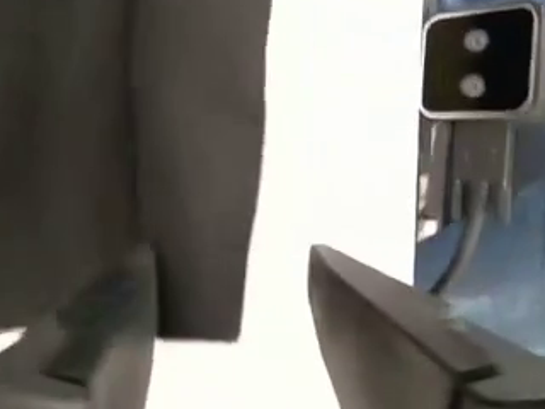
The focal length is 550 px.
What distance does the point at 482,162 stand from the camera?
246 millimetres

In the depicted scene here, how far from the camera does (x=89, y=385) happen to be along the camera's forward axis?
0.187 ft

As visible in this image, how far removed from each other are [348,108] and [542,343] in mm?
719

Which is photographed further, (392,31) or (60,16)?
(392,31)

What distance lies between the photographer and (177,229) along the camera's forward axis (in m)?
0.109

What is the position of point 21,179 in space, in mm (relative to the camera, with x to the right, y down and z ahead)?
(-59, -6, 121)

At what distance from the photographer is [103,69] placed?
131mm

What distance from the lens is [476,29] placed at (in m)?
0.238

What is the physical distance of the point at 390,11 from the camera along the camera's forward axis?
232mm

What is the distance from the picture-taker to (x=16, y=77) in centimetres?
12.0

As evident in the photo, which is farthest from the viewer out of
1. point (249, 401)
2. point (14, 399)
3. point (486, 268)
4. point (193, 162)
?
point (486, 268)

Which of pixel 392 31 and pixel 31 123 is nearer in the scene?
pixel 31 123

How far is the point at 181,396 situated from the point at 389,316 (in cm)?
11.0

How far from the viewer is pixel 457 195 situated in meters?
0.254

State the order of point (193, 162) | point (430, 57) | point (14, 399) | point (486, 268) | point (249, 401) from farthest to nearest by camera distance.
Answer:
point (486, 268), point (430, 57), point (249, 401), point (193, 162), point (14, 399)

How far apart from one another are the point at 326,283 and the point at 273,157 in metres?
0.097

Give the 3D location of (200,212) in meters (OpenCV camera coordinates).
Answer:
(-0.015, 0.001, 0.110)

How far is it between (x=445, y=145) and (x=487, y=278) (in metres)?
0.636

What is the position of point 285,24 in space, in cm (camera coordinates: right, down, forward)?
(0.4, -6.1, 18.8)

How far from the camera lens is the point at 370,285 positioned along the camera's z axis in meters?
0.088

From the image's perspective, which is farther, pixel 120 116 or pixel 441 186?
pixel 441 186

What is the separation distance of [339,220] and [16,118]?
13.1 centimetres

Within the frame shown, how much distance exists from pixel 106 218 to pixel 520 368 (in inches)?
3.76
